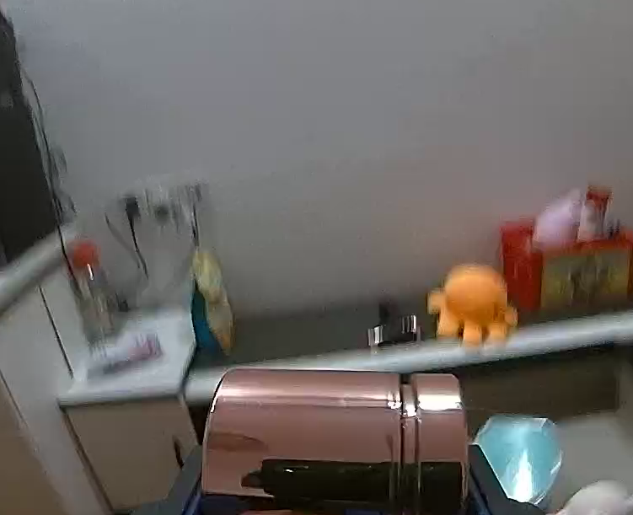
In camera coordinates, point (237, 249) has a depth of 1313 mm.
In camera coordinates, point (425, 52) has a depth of 1170 mm.
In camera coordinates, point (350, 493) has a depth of 88 mm.
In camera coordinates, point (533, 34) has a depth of 1153 mm.
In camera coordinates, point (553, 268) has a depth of 1113 mm.
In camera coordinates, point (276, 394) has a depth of 99 mm.
